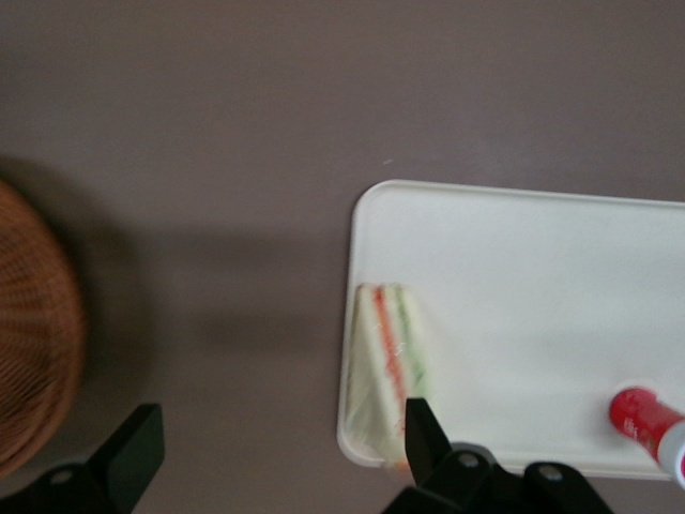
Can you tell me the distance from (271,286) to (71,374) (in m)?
0.173

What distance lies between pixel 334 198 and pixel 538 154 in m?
0.187

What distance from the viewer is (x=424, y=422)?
0.412ft

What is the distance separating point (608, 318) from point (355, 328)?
23.9 cm

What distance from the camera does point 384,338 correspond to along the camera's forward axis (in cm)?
36.9

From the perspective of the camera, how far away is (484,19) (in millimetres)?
353

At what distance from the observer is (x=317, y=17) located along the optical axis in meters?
0.350

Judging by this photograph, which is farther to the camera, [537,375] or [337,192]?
[537,375]

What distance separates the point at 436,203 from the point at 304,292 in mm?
144

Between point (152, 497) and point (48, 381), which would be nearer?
point (48, 381)

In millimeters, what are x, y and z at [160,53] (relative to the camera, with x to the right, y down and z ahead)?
(-158, -178, 352)

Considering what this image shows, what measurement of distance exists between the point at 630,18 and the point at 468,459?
419 millimetres

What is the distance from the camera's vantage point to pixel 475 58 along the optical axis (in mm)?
357

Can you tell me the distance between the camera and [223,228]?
0.373m

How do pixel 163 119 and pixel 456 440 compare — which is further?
pixel 456 440

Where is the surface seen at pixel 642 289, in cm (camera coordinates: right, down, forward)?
(27.9, 2.6, 38.6)

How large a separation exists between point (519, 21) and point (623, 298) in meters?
0.267

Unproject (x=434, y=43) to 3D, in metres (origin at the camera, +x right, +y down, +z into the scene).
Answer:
(0.076, -0.188, 0.355)

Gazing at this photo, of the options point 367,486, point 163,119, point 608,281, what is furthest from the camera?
point 367,486

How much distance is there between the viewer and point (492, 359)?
1.287 feet

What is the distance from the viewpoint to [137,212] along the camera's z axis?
14.52 inches

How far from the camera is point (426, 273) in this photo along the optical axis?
38.0cm

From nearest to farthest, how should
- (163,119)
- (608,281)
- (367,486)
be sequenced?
(163,119), (608,281), (367,486)
